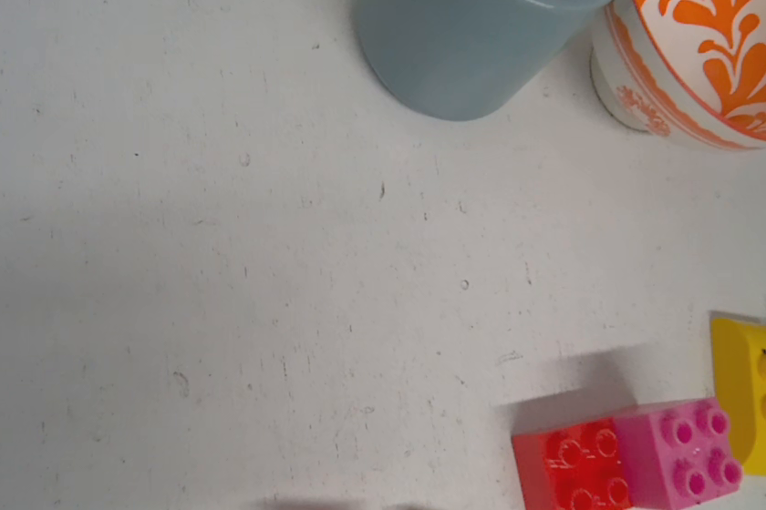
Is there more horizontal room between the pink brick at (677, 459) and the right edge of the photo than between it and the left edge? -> no
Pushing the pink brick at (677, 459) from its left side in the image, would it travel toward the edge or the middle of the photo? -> the edge
